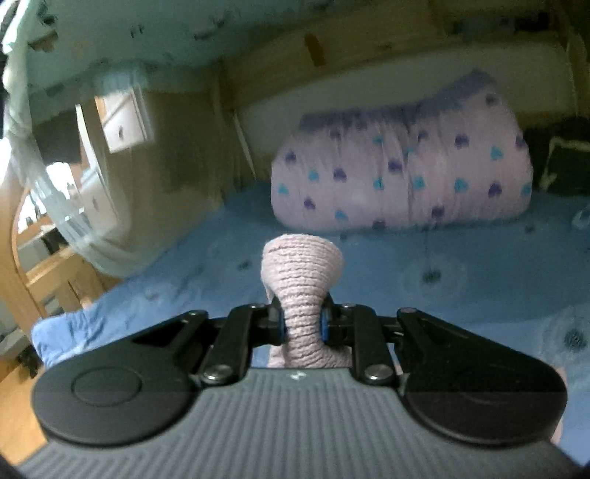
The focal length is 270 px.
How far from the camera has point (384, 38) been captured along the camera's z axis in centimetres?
101.7

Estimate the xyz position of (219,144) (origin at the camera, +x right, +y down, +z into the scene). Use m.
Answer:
(-0.466, -0.495, 1.501)

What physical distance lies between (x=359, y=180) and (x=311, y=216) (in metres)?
0.21

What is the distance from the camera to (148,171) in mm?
1098

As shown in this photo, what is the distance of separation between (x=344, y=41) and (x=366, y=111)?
1.557ft

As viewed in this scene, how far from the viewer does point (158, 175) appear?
115.3cm

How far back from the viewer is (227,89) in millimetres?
1502

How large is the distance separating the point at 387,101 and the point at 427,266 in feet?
2.97

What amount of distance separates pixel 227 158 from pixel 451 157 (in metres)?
1.26

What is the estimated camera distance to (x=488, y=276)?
1.689ft

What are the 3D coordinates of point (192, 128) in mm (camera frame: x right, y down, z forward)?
(-570, -540, 1311)

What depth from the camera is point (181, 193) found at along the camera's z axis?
127.2 cm

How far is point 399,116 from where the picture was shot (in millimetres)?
877

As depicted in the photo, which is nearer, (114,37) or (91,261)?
(114,37)

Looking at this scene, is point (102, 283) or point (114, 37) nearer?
point (114, 37)

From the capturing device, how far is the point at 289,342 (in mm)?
106

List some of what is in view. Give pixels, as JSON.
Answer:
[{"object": "pink garment", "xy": [300, 279]}, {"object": "dark cushion", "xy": [564, 162]}, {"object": "white net curtain", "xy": [48, 206]}]

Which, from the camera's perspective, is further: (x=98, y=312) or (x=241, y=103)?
(x=241, y=103)
